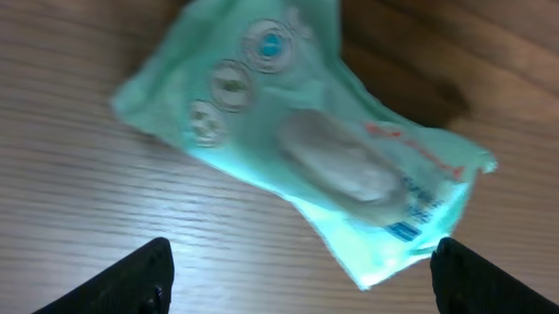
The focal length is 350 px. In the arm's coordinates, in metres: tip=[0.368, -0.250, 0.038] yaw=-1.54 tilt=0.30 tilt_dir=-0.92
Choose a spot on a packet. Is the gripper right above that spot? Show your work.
Packet: at (309, 147)
Going straight down, the gripper lands at: (270, 190)
Offset right in the picture ≈ 0.007 m
Offset up in the picture ≈ 0.028 m
Picture right, in the arm's axes = (cos(yaw), sin(yaw)) = (cos(-1.54), sin(-1.54)) = (0.031, -1.000)
Picture up, in the arm's axes = (-sin(yaw), cos(yaw)) = (1.000, 0.031)
Move = offset right × picture right + offset up × picture up = 0.007 × (0.031, -1.000) + 0.028 × (1.000, 0.031) = (0.028, -0.006) m
Goal = tip + move = (0.368, -0.250) + (0.028, -0.006) = (0.396, -0.256) m
Length of the move = √(0.028² + (-0.006)²) = 0.029 m
Lined up (within 0.02 m)? 0.029 ≥ 0.02, so no
